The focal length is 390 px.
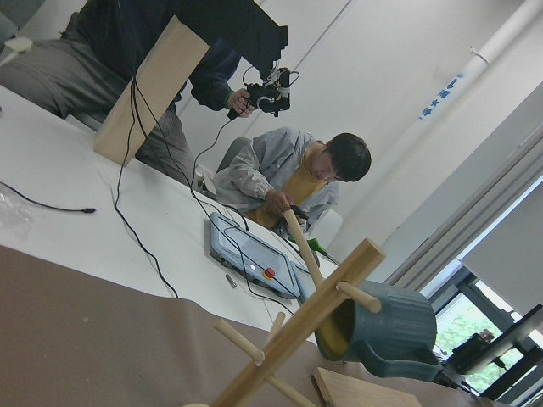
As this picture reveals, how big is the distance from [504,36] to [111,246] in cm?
271.3

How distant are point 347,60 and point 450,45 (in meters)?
0.769

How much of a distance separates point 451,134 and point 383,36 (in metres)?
0.791

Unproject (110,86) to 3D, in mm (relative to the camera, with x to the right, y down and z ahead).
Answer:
(-513, -379, 1256)

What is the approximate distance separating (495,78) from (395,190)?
958 mm

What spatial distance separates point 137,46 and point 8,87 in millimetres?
383

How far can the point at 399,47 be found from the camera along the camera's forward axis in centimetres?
265.5

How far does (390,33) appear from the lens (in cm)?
258.7

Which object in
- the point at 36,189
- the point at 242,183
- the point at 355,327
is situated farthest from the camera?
the point at 242,183

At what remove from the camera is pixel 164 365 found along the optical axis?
480mm

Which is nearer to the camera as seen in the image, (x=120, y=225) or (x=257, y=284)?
(x=120, y=225)

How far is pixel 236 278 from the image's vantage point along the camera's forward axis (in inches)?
40.17

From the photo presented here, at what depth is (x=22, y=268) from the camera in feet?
1.482

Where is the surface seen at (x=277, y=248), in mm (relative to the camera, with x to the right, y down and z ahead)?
(17, 141, 1291)

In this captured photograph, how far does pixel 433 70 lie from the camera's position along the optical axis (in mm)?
2805

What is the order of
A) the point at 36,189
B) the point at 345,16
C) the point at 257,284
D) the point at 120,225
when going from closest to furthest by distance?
the point at 36,189
the point at 120,225
the point at 257,284
the point at 345,16

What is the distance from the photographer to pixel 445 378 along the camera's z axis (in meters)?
1.352

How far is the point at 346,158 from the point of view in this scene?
166.3 centimetres

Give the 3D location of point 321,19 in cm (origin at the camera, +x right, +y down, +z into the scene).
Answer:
(30.2, -114.9, 242.3)

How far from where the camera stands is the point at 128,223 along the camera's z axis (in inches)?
34.93

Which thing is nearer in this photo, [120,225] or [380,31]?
[120,225]

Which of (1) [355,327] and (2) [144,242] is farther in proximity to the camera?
(2) [144,242]

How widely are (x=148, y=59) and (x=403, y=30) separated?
214.4 centimetres
